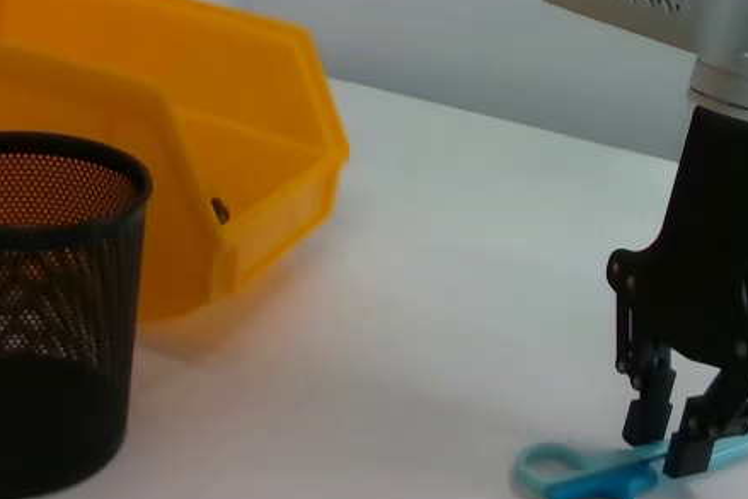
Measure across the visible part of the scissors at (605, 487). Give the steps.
True span ~ 5.4 cm
Edges: (524, 489), (653, 487)
Span in the image = sqrt((653 - 524)**2 + (489 - 487)**2) = 129 px
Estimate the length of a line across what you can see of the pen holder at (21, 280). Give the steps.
True span ~ 12.8 cm
Edges: (32, 133), (32, 494)
Span in the image = 494 - 133 = 361 px
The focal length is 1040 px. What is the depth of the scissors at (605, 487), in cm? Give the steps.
Depth = focal length * true span / span in the image = 1040 * 5.4 / 129 = 43.5 cm
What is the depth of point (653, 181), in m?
0.776
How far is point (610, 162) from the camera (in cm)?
80.1
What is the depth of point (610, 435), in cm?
45.7
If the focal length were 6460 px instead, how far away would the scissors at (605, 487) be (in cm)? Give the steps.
Depth = focal length * true span / span in the image = 6460 * 5.4 / 129 = 270.4 cm
